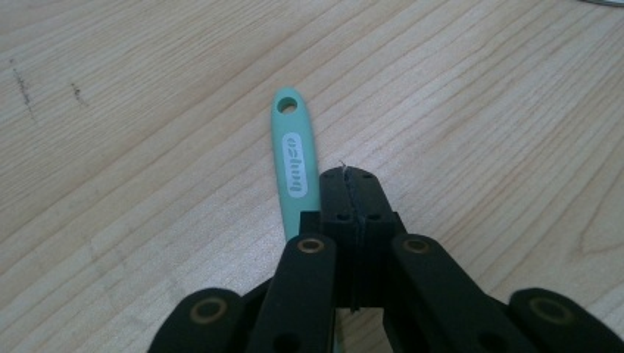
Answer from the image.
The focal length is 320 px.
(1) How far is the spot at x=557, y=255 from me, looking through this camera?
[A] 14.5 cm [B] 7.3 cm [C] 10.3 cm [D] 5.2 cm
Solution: C
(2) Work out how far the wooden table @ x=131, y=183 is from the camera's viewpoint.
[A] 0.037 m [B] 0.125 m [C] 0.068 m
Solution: B
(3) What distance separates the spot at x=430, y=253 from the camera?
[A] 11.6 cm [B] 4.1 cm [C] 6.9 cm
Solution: C
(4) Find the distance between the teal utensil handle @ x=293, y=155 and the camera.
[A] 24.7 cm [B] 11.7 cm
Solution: B
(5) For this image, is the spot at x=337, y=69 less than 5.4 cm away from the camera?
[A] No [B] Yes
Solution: A
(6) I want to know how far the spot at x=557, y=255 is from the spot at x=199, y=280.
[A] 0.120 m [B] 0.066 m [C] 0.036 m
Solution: A
